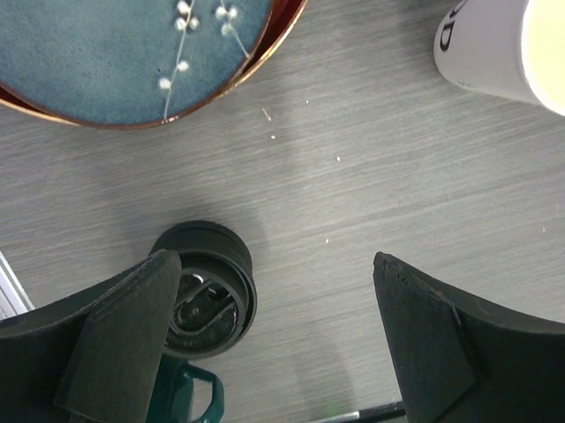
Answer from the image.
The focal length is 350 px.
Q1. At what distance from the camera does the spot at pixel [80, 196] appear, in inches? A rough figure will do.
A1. approx. 11 inches

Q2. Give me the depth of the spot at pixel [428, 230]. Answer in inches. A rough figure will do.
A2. approx. 12 inches

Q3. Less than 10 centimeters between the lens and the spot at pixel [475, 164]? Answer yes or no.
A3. no

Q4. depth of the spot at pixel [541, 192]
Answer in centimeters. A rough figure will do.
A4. approx. 31 centimeters

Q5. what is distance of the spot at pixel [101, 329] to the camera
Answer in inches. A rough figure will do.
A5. approx. 3 inches

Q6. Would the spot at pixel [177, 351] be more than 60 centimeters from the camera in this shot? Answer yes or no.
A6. no

